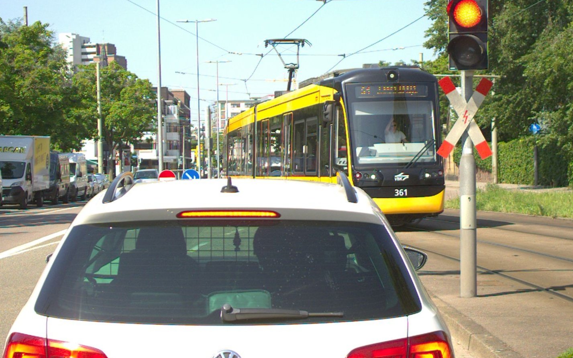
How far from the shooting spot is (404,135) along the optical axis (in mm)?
29949

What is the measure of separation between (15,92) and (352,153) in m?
37.3

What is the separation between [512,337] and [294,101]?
2516cm

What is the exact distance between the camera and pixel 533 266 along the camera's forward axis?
59.4 ft

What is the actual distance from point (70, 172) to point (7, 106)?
15.0 ft

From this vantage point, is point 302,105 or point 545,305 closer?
point 545,305

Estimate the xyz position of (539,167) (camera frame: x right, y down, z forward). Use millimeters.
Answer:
(13196, -593, 71831)

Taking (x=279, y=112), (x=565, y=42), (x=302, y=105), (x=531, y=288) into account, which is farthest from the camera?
(x=565, y=42)

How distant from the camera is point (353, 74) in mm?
29940

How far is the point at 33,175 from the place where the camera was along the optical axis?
189ft

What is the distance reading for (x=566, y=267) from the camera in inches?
699

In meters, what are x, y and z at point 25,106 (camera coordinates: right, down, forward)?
(-12.29, -3.39, 64.54)

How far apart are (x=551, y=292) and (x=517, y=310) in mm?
1830

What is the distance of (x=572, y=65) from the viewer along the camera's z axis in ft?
172

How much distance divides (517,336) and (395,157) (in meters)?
18.2

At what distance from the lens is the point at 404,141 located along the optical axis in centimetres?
3078

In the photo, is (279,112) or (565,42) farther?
(565,42)

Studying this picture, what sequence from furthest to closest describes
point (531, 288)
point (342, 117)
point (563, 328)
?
point (342, 117) → point (531, 288) → point (563, 328)

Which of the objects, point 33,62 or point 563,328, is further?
point 33,62

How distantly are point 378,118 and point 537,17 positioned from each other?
2690 cm

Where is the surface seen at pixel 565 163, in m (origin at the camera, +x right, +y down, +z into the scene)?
(13.20, -0.74, 65.26)

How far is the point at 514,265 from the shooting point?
59.7 ft

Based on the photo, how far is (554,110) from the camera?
208 feet
